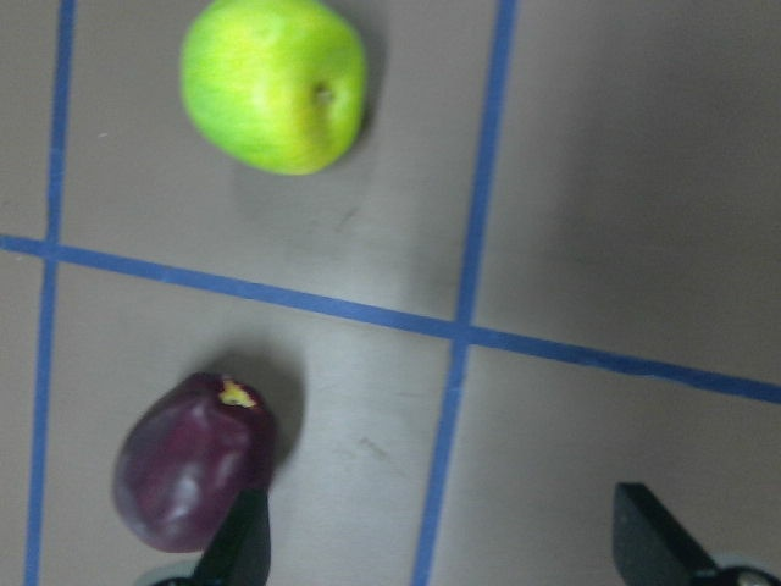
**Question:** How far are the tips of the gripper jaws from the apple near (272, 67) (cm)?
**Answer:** 17.9

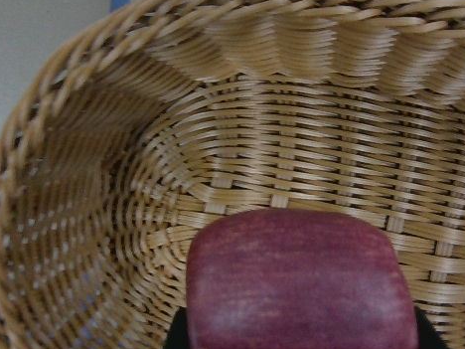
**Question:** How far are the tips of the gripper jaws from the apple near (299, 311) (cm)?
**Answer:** 2.1

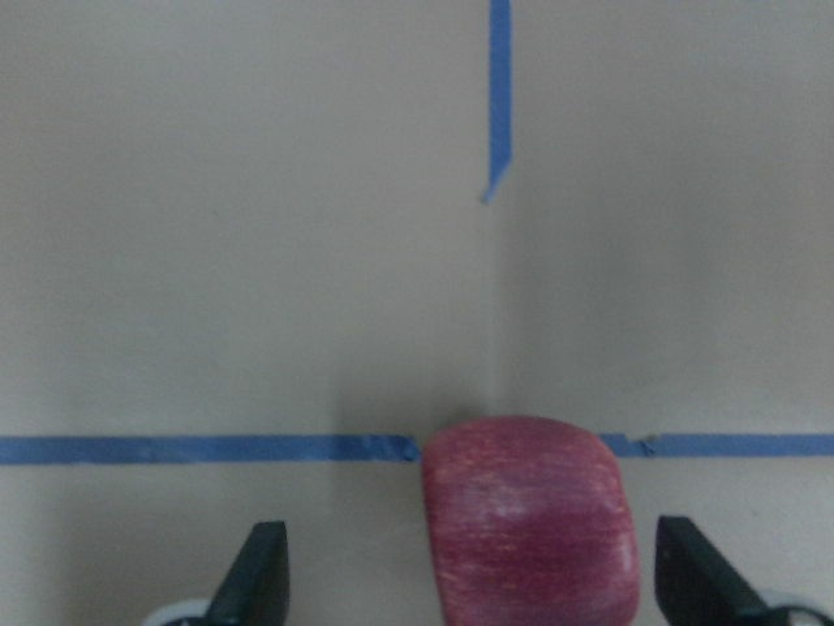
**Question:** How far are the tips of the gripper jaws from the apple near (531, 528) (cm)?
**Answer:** 3.1

